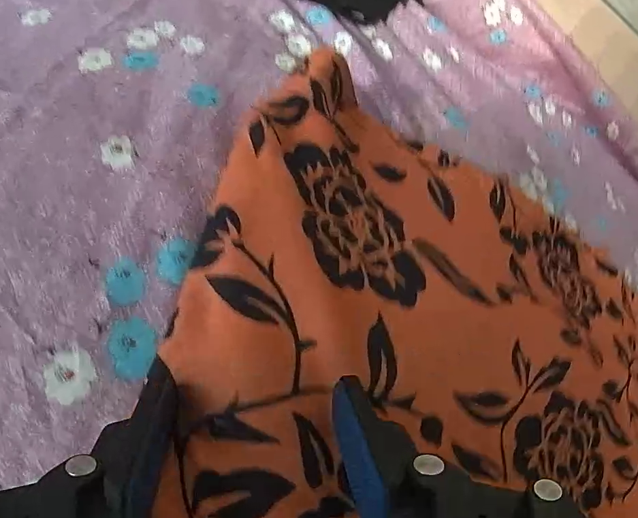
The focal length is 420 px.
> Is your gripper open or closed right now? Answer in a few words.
It is open.
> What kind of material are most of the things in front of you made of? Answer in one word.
Fabric
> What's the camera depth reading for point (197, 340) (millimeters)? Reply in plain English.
Roughly 113mm.
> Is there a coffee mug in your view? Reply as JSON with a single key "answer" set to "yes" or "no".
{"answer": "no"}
